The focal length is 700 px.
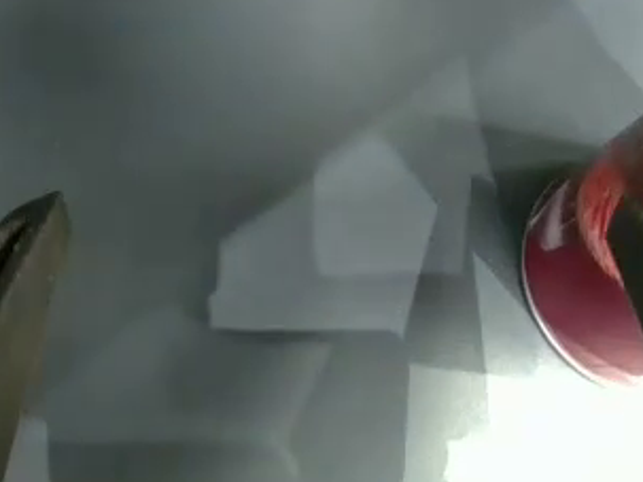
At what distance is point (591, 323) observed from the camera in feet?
0.553

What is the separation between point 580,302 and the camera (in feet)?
0.555

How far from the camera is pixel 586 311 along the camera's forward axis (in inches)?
6.60

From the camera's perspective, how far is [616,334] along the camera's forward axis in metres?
0.163
